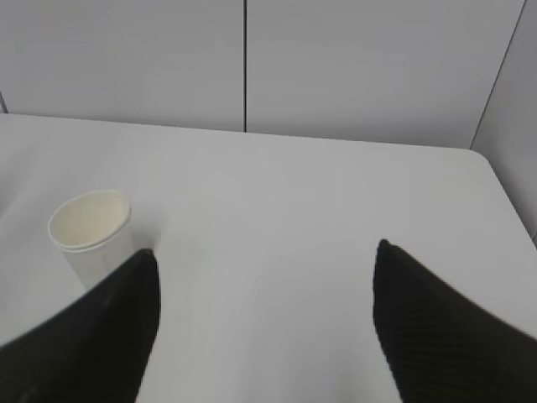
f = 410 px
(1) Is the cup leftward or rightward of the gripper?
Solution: The answer is left.
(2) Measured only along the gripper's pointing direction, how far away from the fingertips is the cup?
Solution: 275 mm along the approach axis.
